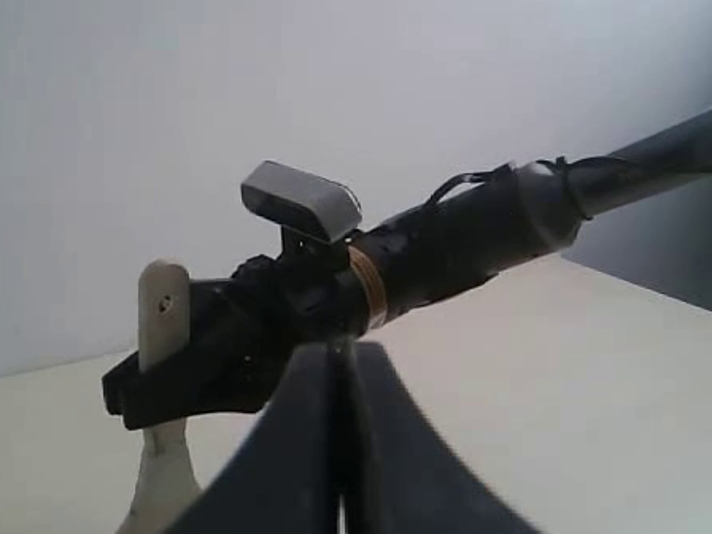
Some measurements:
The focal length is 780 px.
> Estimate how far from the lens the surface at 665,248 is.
Roughly 135.9 centimetres.
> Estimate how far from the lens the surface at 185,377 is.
Roughly 38.0 centimetres.
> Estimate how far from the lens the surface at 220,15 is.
Roughly 75.0 centimetres.
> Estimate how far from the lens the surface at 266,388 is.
Roughly 38.9 centimetres.
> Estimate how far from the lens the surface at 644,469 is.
Roughly 63.8 centimetres.
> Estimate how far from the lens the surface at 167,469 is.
Roughly 40.9 centimetres.
